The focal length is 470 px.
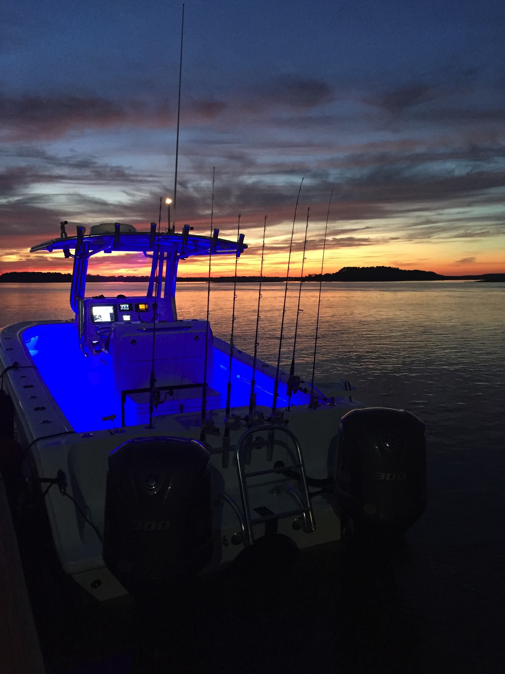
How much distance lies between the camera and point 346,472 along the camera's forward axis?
324 cm

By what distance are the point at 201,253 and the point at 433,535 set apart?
17.0 feet

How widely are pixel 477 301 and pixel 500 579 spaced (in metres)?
51.8

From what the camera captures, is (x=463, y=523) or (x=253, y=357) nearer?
(x=463, y=523)

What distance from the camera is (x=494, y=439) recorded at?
295 inches

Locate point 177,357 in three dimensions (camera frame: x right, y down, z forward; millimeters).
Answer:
(-909, 246, 5636)

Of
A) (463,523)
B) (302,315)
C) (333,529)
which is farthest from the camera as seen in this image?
(302,315)

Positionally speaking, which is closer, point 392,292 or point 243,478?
point 243,478

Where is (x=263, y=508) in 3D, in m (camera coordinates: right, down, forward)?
(0.08, 1.23, 3.33)

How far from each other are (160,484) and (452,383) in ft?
34.8

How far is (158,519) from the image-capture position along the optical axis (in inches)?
100

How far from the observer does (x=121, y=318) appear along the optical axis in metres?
7.47

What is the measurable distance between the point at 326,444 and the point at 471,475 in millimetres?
3159

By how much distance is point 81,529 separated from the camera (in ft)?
10.1

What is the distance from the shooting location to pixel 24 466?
16.2 feet

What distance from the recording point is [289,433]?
3353mm

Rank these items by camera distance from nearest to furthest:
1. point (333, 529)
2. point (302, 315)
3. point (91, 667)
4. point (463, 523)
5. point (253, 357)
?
1. point (91, 667)
2. point (333, 529)
3. point (463, 523)
4. point (253, 357)
5. point (302, 315)

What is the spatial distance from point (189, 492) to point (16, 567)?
193 centimetres

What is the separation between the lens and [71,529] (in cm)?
305

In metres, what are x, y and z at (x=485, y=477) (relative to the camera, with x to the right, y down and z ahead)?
(3.03, 1.83, 6.05)

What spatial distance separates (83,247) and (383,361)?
1071 centimetres

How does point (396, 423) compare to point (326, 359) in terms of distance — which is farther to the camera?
point (326, 359)

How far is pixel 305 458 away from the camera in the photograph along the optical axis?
403 cm
